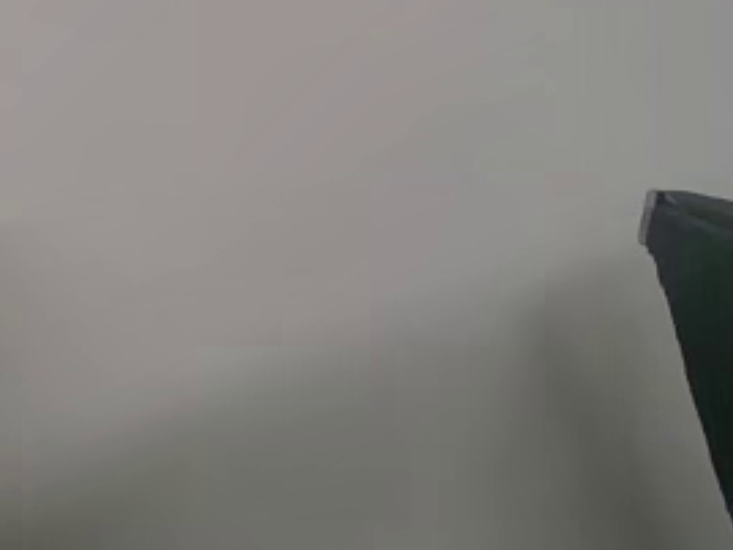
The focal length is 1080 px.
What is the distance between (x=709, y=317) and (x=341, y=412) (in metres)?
0.035

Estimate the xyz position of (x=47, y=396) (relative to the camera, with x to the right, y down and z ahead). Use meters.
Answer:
(-0.030, 0.012, 0.102)

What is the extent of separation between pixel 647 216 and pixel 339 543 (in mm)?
42

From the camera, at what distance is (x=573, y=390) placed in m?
0.113

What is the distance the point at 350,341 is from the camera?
0.372ft

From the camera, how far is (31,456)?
0.099 metres

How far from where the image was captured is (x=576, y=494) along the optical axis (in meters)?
0.108

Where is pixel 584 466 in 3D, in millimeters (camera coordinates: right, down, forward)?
(20, 18, 110)

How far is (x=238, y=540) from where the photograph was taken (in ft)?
0.336

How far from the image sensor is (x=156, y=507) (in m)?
0.101

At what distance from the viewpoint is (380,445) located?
4.30 inches

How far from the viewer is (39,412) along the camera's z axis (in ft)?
0.331

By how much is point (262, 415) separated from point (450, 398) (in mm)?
19

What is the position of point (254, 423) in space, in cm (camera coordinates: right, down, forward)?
(-1.1, 1.4, 10.8)

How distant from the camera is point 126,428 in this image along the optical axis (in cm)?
10.3
